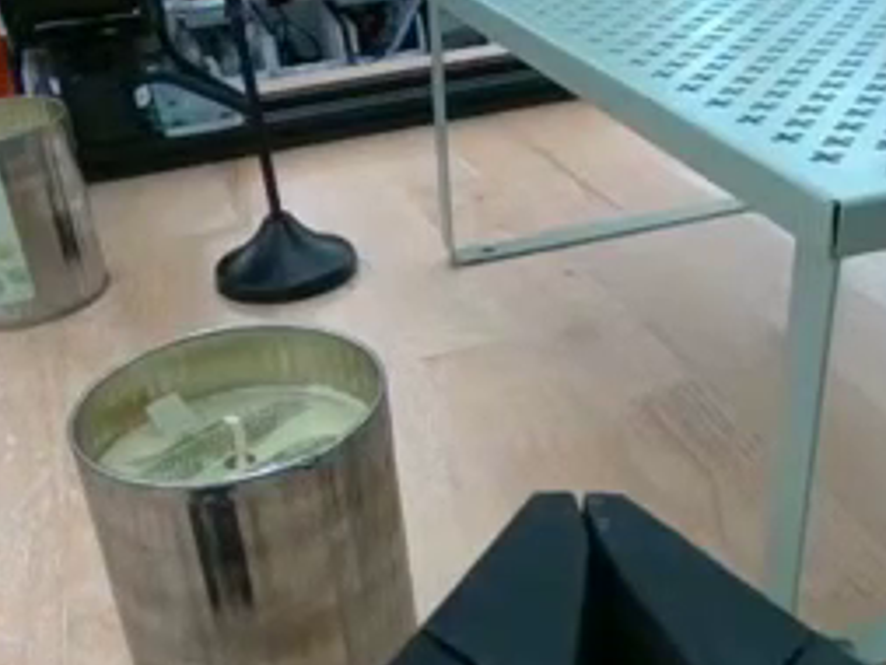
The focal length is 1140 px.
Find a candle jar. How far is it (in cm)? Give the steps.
Pixel: (232, 428)
Edge pixels: (113, 581), (397, 504)
Size in pixels = √((397 − 113)² + (581 − 504)²) = 294 px
Physical size ≈ 6.8 cm
Depth = focal length × physical size / size in pixels = 1140 × 6.8 / 294 = 26.4 cm
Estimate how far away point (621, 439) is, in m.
0.392
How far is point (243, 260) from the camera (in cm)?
53.0
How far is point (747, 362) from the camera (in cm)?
43.1
